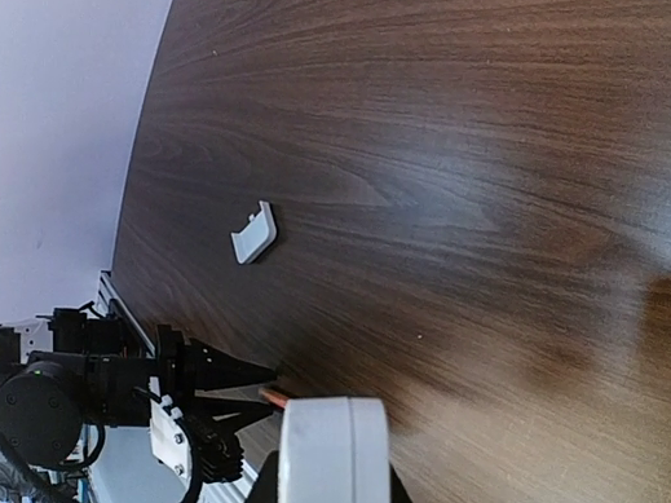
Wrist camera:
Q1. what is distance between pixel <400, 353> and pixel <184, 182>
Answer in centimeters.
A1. around 38.1 centimeters

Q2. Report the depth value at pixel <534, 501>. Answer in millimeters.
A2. around 199 millimeters

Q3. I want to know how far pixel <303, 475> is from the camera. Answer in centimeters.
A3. around 6.3 centimeters

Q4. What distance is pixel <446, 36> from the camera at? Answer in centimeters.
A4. around 26.3 centimeters

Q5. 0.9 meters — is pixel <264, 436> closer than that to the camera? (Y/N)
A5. Y

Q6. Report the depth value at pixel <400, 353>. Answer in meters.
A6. around 0.277 meters

